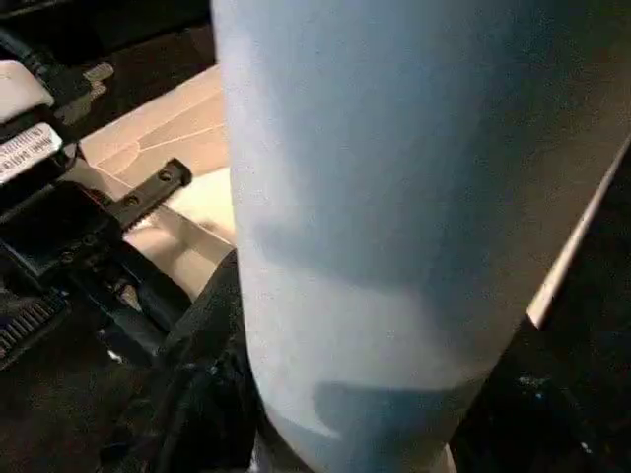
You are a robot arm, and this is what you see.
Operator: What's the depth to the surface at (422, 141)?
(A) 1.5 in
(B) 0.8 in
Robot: A
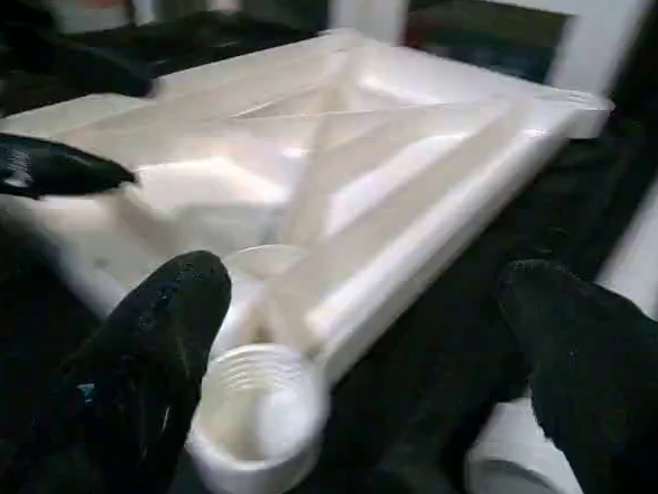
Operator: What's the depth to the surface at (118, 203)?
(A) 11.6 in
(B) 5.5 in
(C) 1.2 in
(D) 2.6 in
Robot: A
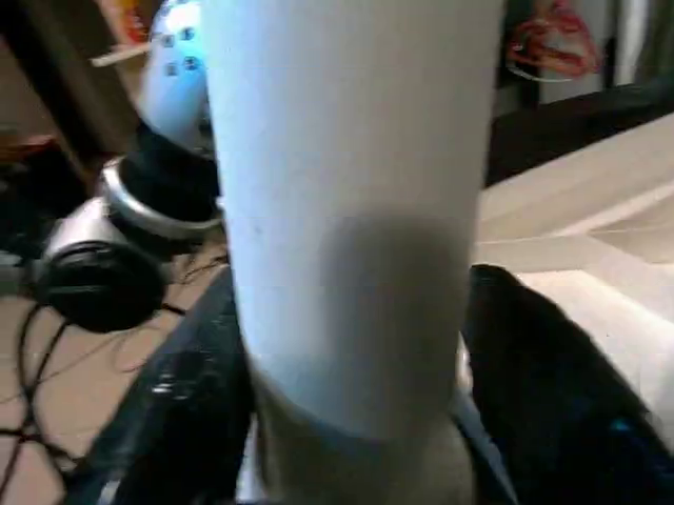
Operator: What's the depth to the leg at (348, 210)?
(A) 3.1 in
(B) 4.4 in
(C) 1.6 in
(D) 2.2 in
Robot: D
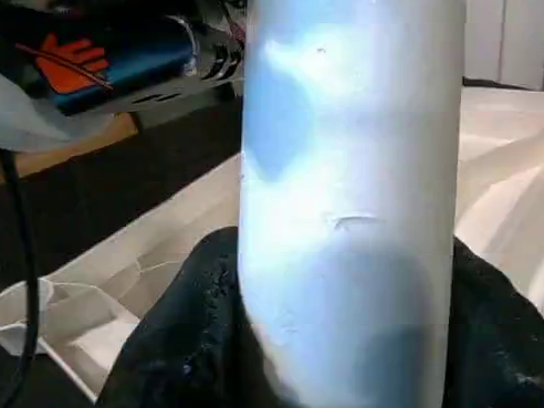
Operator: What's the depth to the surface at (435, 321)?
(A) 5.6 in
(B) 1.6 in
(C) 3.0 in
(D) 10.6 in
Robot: C
